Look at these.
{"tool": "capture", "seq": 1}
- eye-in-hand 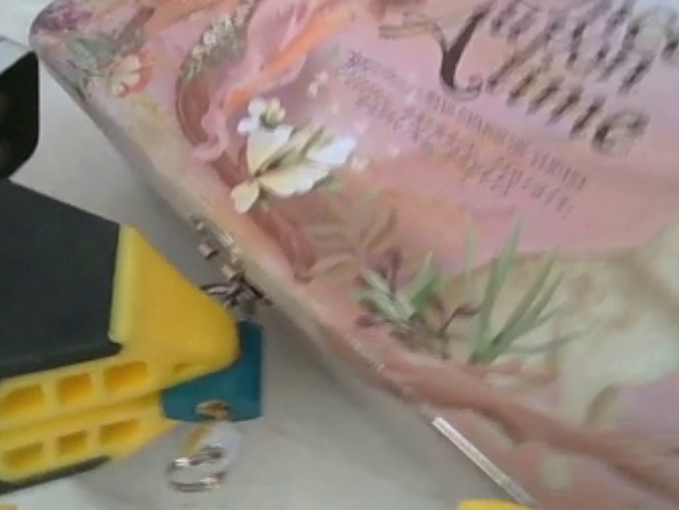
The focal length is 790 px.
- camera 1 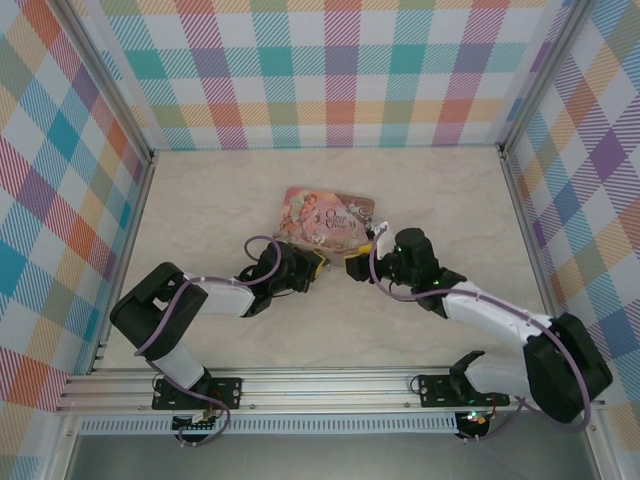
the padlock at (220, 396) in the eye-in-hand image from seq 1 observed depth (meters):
0.188
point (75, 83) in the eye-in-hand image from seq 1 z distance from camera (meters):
0.236
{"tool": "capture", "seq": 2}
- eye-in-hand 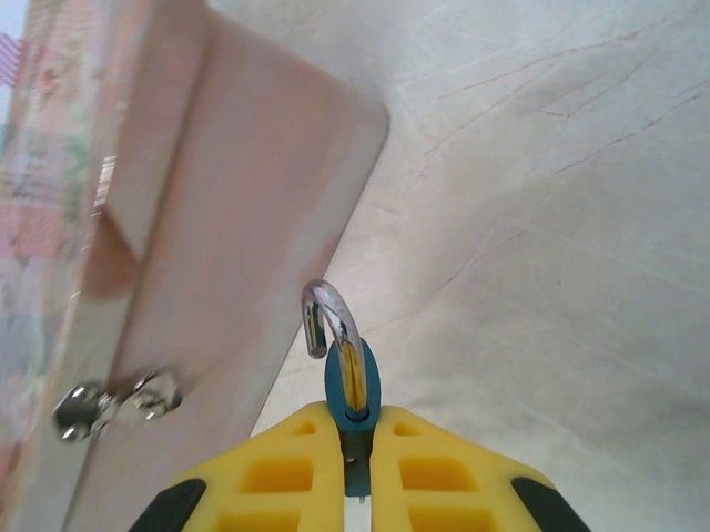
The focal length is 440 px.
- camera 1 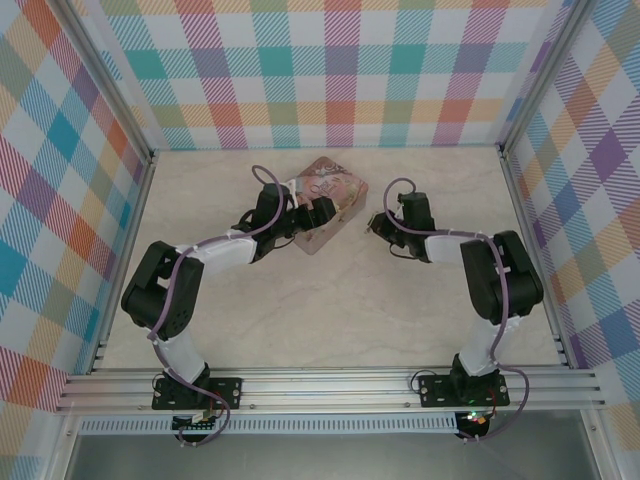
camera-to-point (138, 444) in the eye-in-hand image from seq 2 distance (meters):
0.157
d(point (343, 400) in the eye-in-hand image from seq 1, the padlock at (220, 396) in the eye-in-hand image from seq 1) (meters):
0.072
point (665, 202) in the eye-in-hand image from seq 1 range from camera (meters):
0.167
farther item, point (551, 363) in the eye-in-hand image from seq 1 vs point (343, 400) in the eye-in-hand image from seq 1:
point (343, 400) in the eye-in-hand image from seq 1
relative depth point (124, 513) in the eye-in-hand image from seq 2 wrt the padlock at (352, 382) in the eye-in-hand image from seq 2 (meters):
0.085
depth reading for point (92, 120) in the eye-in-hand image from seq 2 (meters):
0.117
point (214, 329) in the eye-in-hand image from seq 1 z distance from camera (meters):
0.186
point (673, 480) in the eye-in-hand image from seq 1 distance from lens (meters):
0.141
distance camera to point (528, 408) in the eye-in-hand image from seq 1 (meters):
0.152
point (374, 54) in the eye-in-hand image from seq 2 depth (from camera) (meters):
0.168
